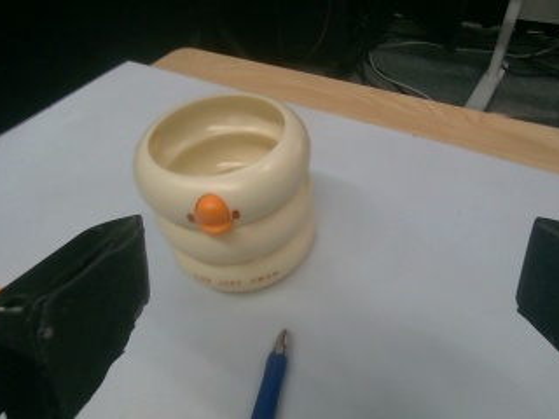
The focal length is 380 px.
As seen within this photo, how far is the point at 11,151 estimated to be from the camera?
0.403 metres

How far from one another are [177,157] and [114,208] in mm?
105

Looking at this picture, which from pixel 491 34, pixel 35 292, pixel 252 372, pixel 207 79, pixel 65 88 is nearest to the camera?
pixel 35 292

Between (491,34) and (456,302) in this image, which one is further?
(491,34)

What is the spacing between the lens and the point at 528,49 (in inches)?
63.75

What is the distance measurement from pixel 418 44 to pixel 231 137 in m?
1.842

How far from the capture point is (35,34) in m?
1.022

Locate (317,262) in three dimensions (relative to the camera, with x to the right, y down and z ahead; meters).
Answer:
(0.027, 0.037, 0.266)

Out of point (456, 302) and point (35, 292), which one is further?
point (456, 302)

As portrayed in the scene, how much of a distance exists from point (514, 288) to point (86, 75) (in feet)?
4.222

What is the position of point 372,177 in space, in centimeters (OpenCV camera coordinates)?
(7.9, -2.7, 31.8)

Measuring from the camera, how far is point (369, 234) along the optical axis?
278 millimetres

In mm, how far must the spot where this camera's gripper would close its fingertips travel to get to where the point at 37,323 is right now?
75

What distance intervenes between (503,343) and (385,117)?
0.265 metres

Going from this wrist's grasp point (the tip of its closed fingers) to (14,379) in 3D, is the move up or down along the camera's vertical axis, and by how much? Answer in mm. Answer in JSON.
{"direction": "down", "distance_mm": 19}

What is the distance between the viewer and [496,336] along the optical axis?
216 mm

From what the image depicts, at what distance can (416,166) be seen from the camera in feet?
1.054

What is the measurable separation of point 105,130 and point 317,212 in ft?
0.847

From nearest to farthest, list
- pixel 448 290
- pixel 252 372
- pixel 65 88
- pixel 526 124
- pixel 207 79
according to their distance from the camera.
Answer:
pixel 252 372 → pixel 448 290 → pixel 526 124 → pixel 207 79 → pixel 65 88

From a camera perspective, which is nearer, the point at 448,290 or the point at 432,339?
the point at 432,339

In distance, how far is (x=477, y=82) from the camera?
5.000ft

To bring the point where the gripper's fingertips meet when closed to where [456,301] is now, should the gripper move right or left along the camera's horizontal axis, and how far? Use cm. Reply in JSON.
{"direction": "right", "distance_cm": 9.9}

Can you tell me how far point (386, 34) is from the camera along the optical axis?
6.173 feet

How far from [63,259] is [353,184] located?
0.270 metres

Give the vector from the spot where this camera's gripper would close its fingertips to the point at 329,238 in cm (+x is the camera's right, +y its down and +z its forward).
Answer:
(2.4, 1.5, 16.7)

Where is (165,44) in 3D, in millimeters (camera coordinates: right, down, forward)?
(-416, -603, 1396)

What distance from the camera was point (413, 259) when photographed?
25.9cm
